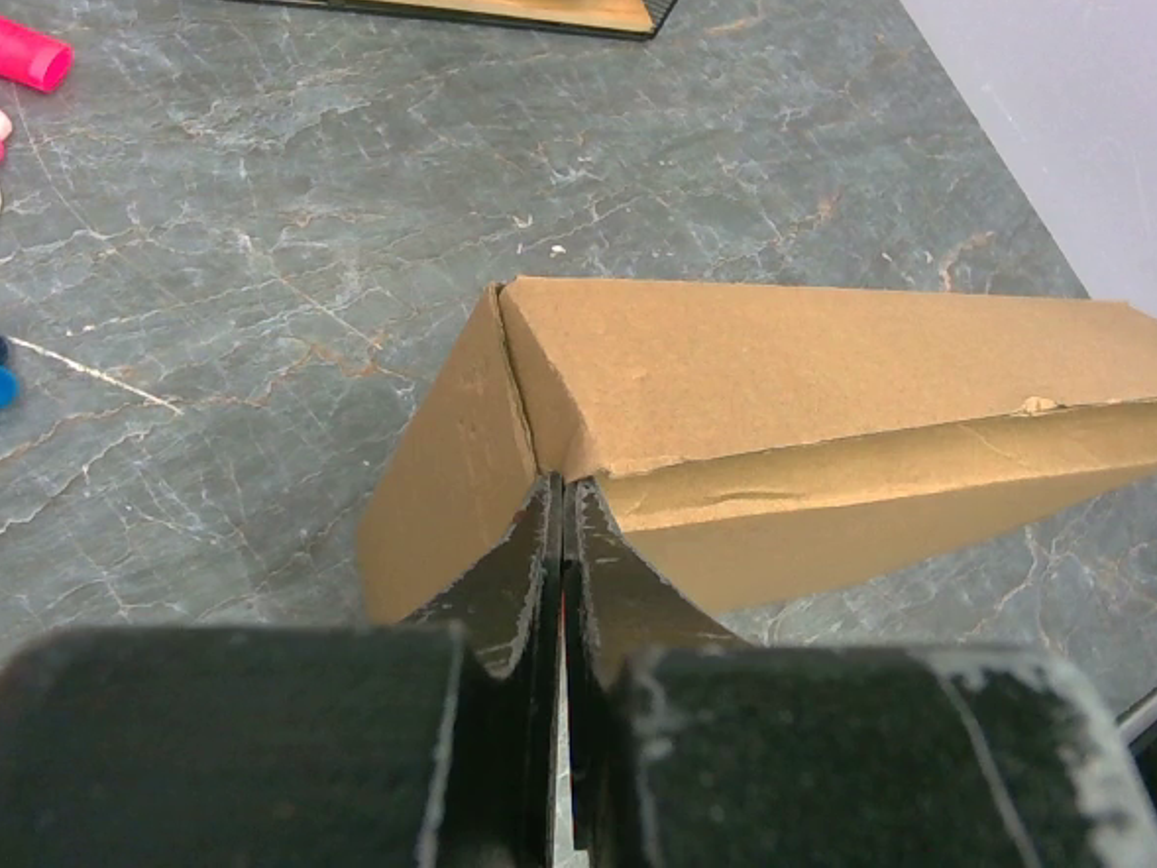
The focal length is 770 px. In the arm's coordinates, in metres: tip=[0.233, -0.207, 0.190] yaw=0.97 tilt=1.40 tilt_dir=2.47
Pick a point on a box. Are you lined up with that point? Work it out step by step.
Box: pixel (786, 444)
Spot straight below the gripper: (564, 495)
Error right in the picture ≈ 0.038 m
Error up in the picture ≈ 0.009 m
Picture right, in the arm's axes = (cos(yaw), sin(yaw)) = (cos(0.97), sin(0.97)) = (0.565, 0.825)
Picture up, in the arm's axes = (-sin(yaw), cos(yaw)) = (-0.825, 0.565)
Move = error right × picture right + error up × picture up = 0.038 × (0.565, 0.825) + 0.009 × (-0.825, 0.565) = (0.014, 0.036) m
New position = tip + move = (0.233, -0.207) + (0.014, 0.036) = (0.247, -0.171) m
Length of the move = √(0.014² + 0.036²) = 0.039 m
Lined up (within 0.02 m)? 0.039 ≥ 0.02, so no
